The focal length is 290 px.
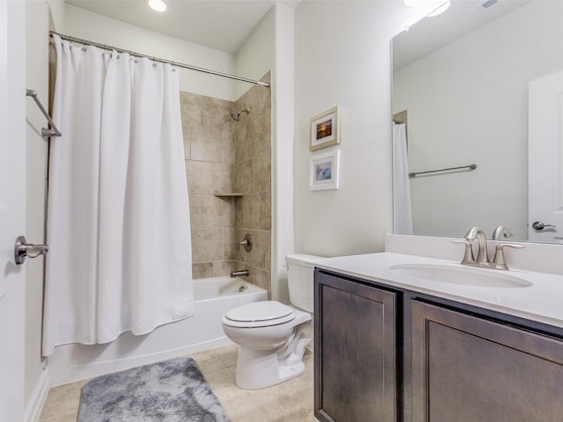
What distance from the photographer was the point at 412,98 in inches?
58.8

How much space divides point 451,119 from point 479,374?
1.07 metres

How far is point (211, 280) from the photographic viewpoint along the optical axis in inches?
107

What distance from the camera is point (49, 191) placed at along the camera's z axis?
62.8 inches

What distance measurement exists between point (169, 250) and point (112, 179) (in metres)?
0.59

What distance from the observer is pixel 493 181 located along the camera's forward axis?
3.95 feet

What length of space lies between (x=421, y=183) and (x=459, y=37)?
2.19ft

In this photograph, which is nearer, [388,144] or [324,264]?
[324,264]

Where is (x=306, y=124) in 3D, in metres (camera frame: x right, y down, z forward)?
(0.18, -0.66, 2.19)

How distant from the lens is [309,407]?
4.88 feet

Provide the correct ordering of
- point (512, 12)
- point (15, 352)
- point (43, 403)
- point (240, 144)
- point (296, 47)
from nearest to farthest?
point (15, 352) < point (512, 12) < point (43, 403) < point (296, 47) < point (240, 144)

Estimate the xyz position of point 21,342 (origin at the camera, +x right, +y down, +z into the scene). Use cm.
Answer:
(-62, 31, 66)

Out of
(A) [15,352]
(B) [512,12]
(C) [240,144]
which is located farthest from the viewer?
(C) [240,144]

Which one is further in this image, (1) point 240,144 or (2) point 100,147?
(1) point 240,144

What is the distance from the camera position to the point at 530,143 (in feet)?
3.60

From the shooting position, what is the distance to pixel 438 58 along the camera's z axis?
55.1 inches

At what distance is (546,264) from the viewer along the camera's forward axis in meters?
1.02

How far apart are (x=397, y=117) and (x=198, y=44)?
7.11 feet

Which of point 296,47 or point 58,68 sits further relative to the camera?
point 296,47

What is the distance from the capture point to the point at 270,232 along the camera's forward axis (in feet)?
7.49

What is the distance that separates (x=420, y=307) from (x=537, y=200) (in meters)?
0.67

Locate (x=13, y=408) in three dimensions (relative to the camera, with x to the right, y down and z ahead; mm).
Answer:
(-585, 431, 607)

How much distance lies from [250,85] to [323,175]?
1.26m
